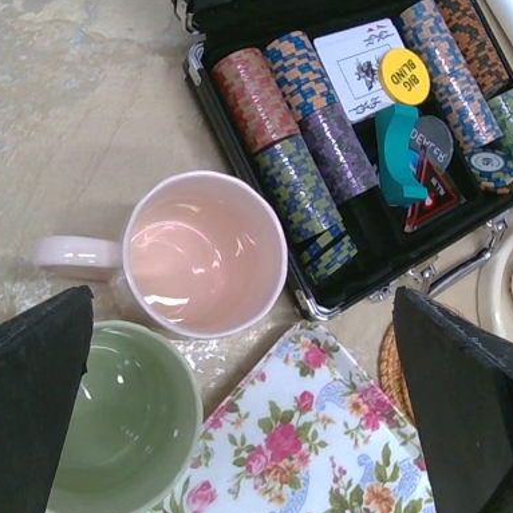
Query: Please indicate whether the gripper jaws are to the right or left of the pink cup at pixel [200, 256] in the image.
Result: right
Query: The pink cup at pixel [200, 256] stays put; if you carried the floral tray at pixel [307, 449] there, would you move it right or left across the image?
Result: left
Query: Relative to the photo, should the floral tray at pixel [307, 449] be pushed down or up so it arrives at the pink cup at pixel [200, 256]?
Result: up
